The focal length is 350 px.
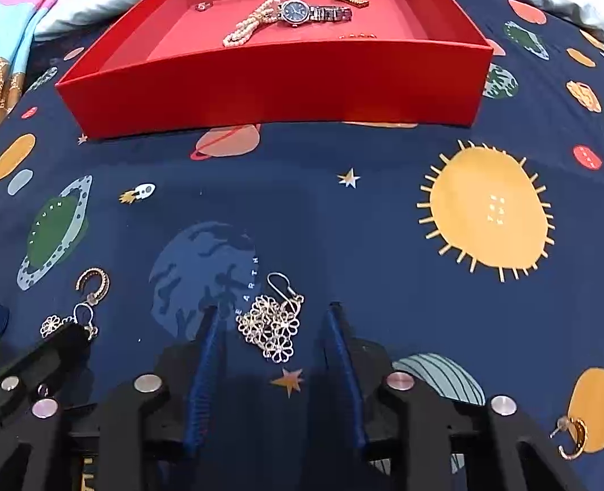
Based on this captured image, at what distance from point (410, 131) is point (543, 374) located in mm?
132

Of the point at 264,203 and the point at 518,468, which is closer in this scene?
the point at 518,468

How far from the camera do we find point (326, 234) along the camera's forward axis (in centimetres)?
14.7

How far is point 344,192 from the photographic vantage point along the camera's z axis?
15.7cm

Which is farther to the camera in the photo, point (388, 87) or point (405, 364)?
point (388, 87)

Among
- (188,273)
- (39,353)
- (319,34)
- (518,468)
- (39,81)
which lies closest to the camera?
(518,468)

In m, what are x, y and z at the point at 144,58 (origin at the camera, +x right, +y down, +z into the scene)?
(-0.131, -0.159, 0.246)

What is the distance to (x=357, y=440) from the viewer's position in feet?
0.218

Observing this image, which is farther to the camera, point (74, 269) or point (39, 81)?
point (39, 81)

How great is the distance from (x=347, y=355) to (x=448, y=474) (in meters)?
0.044

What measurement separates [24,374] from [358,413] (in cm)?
10.8

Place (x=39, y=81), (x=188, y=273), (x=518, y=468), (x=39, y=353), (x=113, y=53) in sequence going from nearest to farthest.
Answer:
(x=518, y=468), (x=39, y=353), (x=188, y=273), (x=113, y=53), (x=39, y=81)

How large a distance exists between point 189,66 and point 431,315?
0.156m

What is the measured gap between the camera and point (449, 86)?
0.489ft

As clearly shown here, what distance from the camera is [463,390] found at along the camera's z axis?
10.9 cm

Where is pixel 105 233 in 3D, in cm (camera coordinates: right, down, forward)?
(-10.0, -0.6, 15.8)

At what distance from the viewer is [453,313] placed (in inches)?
4.89

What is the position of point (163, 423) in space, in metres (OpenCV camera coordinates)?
(-0.031, 0.042, 0.070)

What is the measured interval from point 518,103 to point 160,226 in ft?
0.731

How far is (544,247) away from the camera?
0.132m

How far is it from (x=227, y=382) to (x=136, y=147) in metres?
0.147

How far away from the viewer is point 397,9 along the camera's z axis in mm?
257

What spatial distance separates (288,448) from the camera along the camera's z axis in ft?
0.347
